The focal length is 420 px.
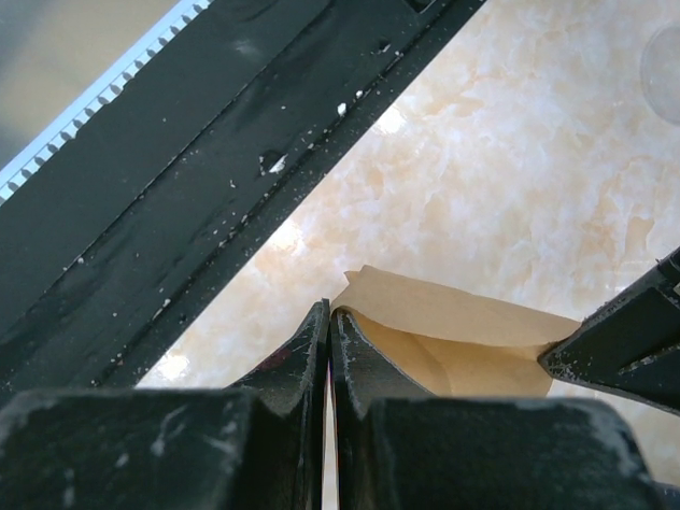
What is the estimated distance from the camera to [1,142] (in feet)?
0.840

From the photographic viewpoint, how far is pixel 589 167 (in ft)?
1.197

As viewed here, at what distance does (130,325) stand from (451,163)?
263 mm

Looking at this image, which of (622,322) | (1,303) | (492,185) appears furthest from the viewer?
(492,185)

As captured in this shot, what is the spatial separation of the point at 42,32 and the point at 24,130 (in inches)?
2.43

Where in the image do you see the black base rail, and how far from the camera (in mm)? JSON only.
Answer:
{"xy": [212, 157], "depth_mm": 288}

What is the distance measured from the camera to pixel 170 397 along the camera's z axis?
1.36 inches

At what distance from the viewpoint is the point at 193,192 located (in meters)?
0.286

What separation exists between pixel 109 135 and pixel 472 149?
0.866ft

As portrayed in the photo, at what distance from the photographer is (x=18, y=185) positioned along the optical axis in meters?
0.259

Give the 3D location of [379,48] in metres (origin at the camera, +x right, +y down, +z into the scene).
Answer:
(0.029, -0.154, 0.315)

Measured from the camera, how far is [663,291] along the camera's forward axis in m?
0.141

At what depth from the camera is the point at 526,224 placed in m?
0.352

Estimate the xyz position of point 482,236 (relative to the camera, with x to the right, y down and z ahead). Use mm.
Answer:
(116, -15, 343)

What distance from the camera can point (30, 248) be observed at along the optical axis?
0.853 ft

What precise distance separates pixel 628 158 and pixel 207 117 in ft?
1.185

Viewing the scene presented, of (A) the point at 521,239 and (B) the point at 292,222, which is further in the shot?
(A) the point at 521,239

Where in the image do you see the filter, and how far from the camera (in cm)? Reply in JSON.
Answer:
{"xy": [459, 329], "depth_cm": 17.4}

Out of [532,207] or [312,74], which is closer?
[312,74]
